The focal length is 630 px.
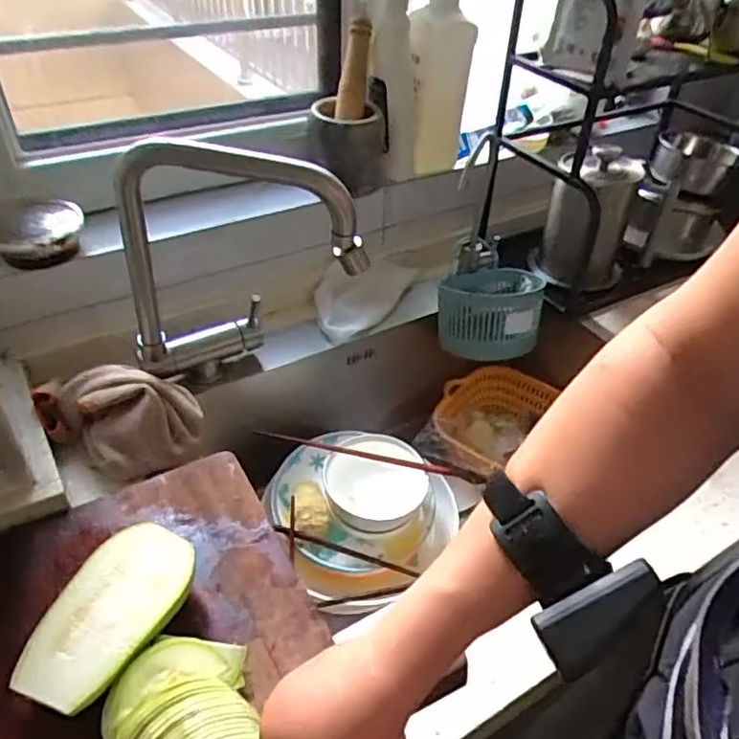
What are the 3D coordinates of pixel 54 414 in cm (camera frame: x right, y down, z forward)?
(-32.9, 4.6, 65.4)

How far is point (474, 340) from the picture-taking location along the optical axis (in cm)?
87.3

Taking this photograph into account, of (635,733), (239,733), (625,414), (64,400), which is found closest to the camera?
(625,414)

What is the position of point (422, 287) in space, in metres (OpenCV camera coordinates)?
(0.080, -0.122, 0.937)

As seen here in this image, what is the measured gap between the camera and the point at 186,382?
2.481ft

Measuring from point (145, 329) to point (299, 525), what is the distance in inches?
11.19

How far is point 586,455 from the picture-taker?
0.338 m

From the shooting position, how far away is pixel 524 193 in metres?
1.038

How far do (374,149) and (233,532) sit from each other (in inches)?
21.38

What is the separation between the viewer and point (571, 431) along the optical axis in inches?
13.52

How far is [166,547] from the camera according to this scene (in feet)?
1.717

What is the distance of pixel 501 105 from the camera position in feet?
2.949

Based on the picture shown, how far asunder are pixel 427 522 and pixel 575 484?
44.9 cm

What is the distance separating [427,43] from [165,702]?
0.773m

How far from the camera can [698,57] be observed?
91.7 cm

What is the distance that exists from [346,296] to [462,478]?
31.7 centimetres

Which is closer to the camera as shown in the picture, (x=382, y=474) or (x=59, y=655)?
(x=59, y=655)

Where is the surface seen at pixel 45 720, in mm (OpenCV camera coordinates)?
(-229, 248, 444)

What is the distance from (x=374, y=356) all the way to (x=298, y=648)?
0.458 m

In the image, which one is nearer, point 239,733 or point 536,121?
point 239,733

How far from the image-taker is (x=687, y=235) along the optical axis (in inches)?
39.30

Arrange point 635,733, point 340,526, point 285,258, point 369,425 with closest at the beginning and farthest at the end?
point 635,733 → point 340,526 → point 285,258 → point 369,425

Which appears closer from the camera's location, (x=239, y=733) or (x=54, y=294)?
(x=239, y=733)
